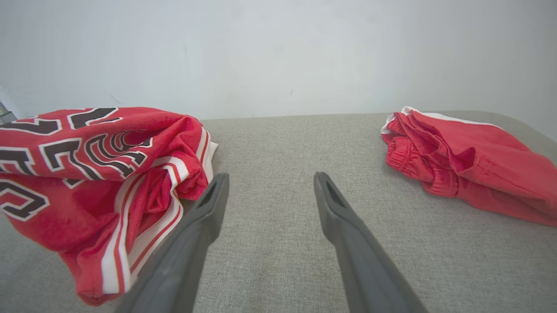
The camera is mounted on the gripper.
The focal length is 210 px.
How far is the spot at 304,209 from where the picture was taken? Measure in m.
0.214 meters.

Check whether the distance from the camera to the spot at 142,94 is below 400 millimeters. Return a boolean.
False

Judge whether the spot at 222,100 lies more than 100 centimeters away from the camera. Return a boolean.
False

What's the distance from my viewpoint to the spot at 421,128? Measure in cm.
23.8 centimeters or so.

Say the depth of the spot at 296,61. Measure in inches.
About 20.0 inches.

